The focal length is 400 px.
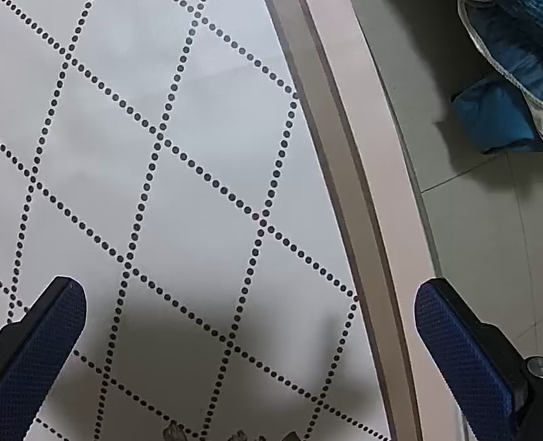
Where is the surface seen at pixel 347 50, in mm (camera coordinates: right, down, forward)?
(39, -85, 187)

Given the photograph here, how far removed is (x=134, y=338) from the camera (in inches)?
7.30

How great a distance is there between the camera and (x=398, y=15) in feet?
3.128

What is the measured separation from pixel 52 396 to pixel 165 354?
73mm

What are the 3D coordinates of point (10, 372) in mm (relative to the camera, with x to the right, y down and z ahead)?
(-56, 36, 70)

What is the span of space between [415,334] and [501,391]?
0.147 meters

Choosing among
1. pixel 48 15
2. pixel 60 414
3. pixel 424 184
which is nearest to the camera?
pixel 48 15

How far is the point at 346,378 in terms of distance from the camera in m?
0.206

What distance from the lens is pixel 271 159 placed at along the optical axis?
0.187 meters

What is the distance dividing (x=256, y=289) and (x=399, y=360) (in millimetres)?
94

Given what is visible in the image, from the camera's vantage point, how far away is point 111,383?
0.610ft

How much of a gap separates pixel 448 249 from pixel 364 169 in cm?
95.7

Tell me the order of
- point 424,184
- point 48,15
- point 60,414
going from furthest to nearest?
point 424,184, point 60,414, point 48,15

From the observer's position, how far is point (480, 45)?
702 mm

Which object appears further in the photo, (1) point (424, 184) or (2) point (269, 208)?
(1) point (424, 184)

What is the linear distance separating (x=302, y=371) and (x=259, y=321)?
1.50 inches

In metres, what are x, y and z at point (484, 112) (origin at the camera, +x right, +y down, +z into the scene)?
(0.469, -0.220, 0.766)

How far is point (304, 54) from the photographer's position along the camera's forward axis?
18.5 cm

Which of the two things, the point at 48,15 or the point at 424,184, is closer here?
the point at 48,15

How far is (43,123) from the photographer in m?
0.167

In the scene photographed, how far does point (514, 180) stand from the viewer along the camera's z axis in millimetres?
1047

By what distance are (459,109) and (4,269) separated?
925 millimetres

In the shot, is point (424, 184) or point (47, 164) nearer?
point (47, 164)
